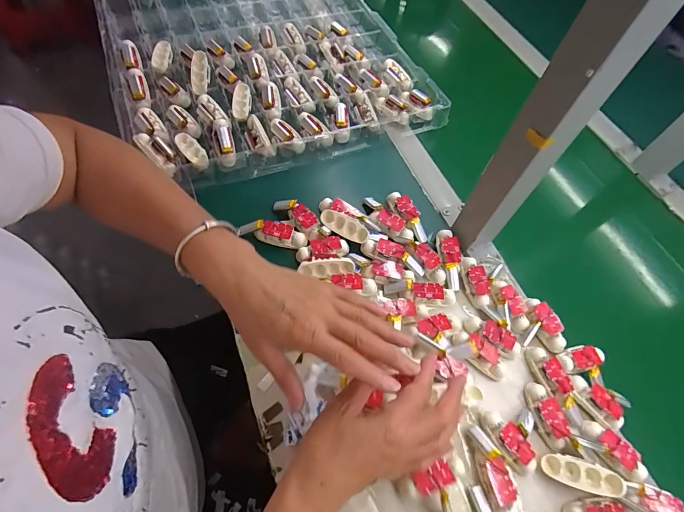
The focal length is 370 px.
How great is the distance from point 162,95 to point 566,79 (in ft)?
1.718

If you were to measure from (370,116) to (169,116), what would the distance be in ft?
0.955

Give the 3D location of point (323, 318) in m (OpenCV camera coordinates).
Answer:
(-0.016, 0.052, 0.308)

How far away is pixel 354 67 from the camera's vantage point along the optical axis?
0.622 m

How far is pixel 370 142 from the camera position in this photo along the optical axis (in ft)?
1.816

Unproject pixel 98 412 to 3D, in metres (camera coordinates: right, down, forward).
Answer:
(-0.177, 0.114, 0.270)

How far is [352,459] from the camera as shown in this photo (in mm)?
282

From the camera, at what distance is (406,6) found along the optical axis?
4.224ft

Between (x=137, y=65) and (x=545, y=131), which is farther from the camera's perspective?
(x=137, y=65)

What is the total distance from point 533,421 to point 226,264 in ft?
1.120

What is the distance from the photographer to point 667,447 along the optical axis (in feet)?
2.257

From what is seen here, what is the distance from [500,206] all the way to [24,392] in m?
0.436

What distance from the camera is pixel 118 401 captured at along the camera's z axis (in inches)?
11.43

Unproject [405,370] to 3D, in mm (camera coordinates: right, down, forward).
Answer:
(52, 93, 301)

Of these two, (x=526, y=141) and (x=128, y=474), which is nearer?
(x=128, y=474)

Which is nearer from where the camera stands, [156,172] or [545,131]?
[545,131]

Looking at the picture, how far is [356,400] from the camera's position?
306 millimetres

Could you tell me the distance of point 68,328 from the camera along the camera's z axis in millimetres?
279

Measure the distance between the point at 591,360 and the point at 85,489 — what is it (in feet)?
1.523

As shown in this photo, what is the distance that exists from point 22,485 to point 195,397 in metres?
0.352

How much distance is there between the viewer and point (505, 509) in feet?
1.096

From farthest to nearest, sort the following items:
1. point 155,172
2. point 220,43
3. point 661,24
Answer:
point 220,43
point 155,172
point 661,24

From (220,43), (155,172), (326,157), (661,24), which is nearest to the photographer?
(661,24)
